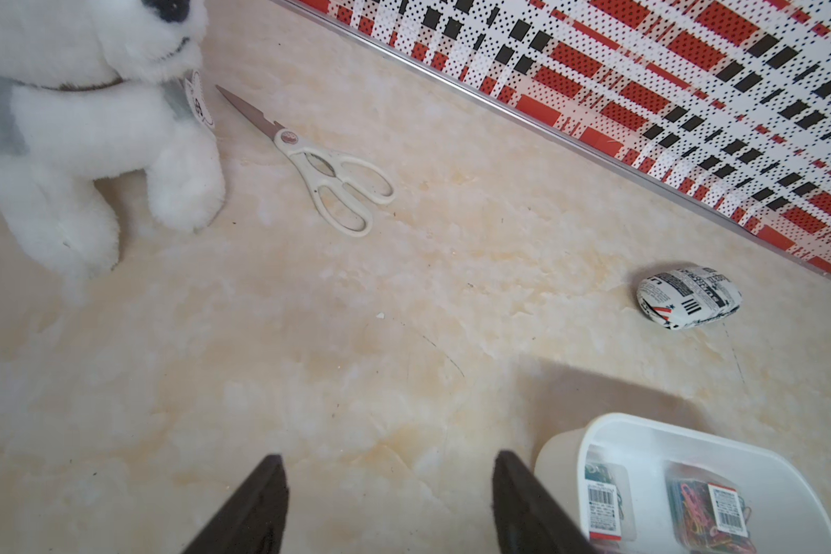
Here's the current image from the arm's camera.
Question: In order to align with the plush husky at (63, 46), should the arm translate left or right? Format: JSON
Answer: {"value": "left"}

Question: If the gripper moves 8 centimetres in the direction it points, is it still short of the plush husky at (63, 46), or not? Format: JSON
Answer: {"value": true}

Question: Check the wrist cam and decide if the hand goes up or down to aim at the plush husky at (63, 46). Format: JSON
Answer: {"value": "up"}

